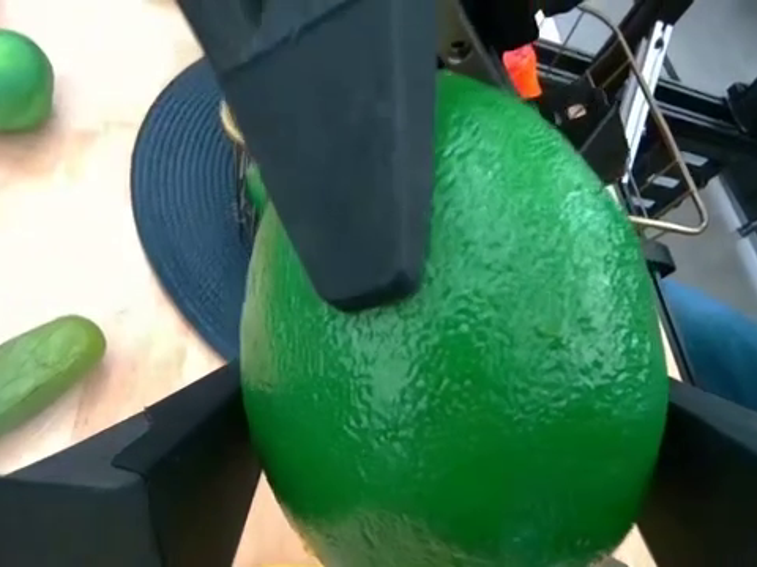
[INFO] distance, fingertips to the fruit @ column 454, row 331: 5cm
